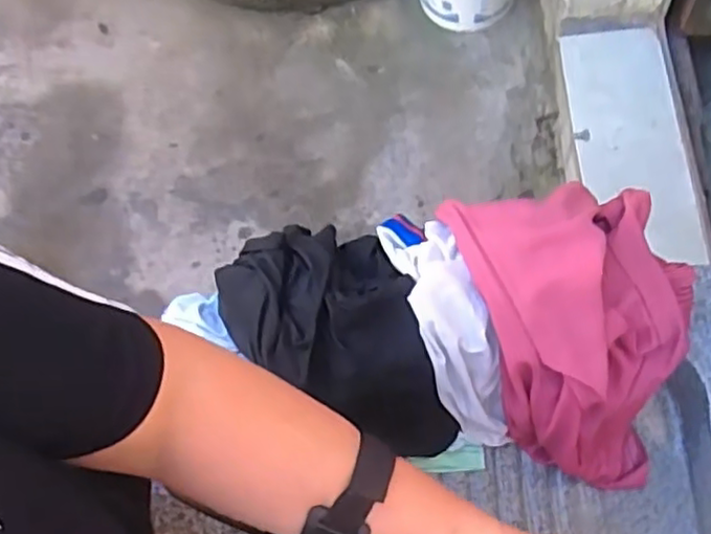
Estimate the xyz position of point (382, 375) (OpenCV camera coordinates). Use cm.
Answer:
(2.1, 7.8, 48.9)

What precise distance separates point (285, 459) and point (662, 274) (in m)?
0.30

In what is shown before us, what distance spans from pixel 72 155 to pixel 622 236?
1.59 meters

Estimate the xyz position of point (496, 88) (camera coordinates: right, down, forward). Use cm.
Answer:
(33.5, -39.7, 168.3)

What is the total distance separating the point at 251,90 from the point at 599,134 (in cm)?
79.2

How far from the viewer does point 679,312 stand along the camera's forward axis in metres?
0.49

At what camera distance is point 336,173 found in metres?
1.57

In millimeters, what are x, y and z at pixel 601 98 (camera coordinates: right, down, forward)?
(507, -332, 1461)

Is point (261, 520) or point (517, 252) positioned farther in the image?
point (517, 252)

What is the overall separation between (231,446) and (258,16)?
174.4 centimetres

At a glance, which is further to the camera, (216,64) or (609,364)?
(216,64)

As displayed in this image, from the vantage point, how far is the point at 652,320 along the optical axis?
48.0cm

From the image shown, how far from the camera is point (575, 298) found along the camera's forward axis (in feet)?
1.57

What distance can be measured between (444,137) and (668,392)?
3.705ft

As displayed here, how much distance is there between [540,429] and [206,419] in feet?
0.89

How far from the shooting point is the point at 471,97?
5.441 feet

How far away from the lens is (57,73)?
196.9cm

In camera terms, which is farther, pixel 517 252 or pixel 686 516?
pixel 686 516

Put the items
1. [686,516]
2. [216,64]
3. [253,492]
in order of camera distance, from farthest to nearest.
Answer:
1. [216,64]
2. [686,516]
3. [253,492]

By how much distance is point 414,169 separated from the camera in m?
1.61

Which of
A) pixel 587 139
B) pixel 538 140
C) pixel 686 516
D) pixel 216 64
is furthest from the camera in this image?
pixel 216 64

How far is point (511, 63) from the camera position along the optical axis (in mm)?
1683

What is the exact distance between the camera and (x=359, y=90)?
176.7 cm
